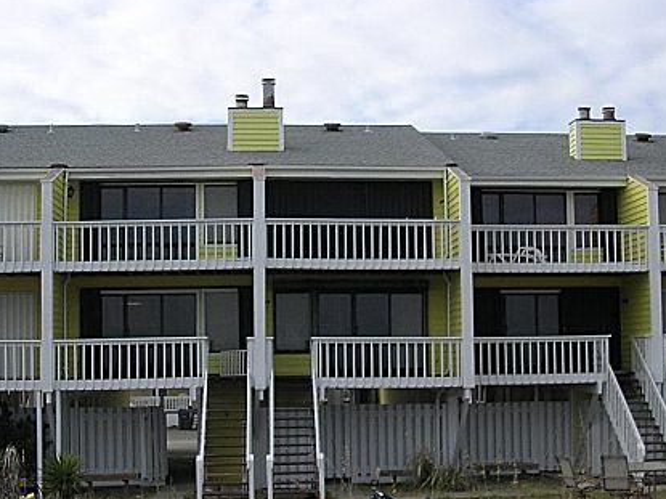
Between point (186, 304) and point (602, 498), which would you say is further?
point (186, 304)

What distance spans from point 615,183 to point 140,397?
26245 mm

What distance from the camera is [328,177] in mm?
27738

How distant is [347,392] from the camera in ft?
97.2

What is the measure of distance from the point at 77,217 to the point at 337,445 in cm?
790

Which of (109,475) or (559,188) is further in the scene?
(559,188)

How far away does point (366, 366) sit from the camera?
87.8ft

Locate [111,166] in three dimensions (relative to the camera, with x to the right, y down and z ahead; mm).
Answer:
(-4908, -1849, 27705)

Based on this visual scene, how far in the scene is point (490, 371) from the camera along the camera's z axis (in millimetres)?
26924

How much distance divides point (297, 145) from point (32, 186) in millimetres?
6436

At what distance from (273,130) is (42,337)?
24.5ft

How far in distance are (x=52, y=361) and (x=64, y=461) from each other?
524 inches

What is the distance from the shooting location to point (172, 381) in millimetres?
25876

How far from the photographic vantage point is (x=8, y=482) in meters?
11.5

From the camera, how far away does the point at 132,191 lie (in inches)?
1146

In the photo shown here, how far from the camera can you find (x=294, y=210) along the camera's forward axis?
29018mm

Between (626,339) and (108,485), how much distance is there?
1244cm

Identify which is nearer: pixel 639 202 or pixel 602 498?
pixel 602 498

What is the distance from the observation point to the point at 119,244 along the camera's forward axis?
27.2 metres

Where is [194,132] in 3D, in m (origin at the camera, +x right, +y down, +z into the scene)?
(-3.58, -3.04, 32.48)

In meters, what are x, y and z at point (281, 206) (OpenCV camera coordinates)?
(-1.19, -1.01, 29.05)
